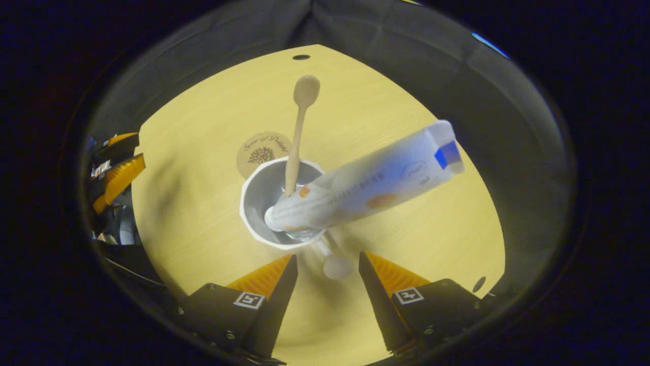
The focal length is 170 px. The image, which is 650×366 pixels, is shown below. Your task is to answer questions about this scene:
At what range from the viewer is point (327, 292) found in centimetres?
20.4

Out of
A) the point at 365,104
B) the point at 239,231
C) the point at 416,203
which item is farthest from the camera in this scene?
the point at 365,104

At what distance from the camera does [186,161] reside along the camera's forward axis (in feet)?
0.750

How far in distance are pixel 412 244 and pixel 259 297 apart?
0.757ft

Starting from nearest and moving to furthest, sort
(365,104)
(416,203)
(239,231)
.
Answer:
(239,231) < (416,203) < (365,104)

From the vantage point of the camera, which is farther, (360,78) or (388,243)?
(360,78)

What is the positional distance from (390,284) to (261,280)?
0.087 m

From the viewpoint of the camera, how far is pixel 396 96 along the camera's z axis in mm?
302

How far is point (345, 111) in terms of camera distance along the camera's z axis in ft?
0.919

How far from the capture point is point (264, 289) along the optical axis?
0.086m

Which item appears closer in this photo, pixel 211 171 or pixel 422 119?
pixel 211 171

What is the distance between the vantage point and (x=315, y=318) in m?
0.191

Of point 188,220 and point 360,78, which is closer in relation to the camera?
point 188,220

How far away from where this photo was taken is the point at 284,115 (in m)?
0.246

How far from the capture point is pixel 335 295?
0.666 feet

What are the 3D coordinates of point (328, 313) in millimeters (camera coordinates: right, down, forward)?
(12, 195, 194)

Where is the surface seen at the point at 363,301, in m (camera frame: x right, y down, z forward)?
(0.065, 0.174, 0.202)

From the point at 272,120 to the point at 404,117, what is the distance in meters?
0.266

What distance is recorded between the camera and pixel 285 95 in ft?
0.855

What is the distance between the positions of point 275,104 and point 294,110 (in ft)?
0.133

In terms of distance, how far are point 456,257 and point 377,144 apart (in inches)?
10.73

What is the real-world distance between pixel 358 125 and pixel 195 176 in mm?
304

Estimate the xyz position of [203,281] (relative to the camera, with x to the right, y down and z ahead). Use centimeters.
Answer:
(-18.3, 14.7, 18.0)
